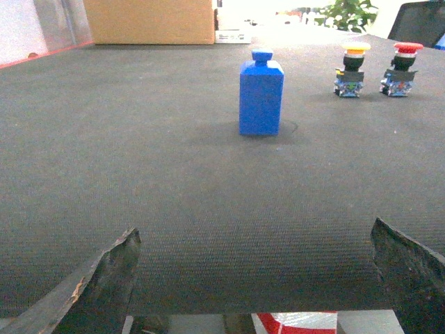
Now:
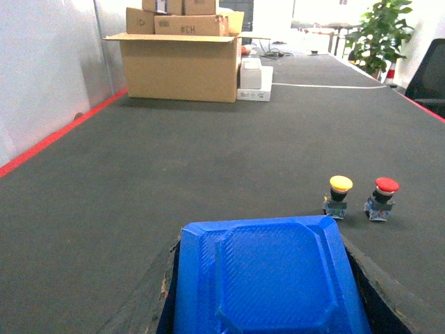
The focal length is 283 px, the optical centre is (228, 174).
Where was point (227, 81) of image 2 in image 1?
[204, 18]
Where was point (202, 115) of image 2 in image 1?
[179, 51]
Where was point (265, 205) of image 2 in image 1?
hidden
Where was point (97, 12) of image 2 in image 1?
out of view
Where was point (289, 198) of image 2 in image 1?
[292, 88]
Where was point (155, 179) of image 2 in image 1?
[130, 84]
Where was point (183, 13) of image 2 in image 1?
out of view
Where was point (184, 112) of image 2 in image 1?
[158, 49]
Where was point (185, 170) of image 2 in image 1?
[166, 78]
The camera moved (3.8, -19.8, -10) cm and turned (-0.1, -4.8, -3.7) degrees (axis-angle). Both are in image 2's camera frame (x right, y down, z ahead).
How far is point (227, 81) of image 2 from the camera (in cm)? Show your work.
In image 1: (204, 18)
Lens distortion: small
Without the rotation = (204, 18) rotated by (0.1, 4.8, 3.7) degrees = (238, 17)
Shift in y = 17 - 81 = -64 px
Pixels from centre = 17 - 174 = -157 px
Depth = (focal length × move down - pixels from centre × move ahead) / shift = (283 × (-19.8) - (-157) × (-10)) / (-64) = (-5603.4 - 1570) / (-64) = -7173.4 / (-64) = 112.1 cm
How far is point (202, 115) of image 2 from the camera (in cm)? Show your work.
In image 1: (179, 51)
Lens distortion: small
Without the rotation = (179, 51) rotated by (0.1, 4.8, 3.7) degrees = (211, 49)
Shift in y = 49 - 115 = -66 px
Pixels from centre = 49 - 174 = -125 px
Depth = (focal length × move down - pixels from centre × move ahead) / shift = (283 × (-19.8) - (-125) × (-10)) / (-66) = (-5603.4 - 1250) / (-66) = -6853.4 / (-66) = 103.8 cm
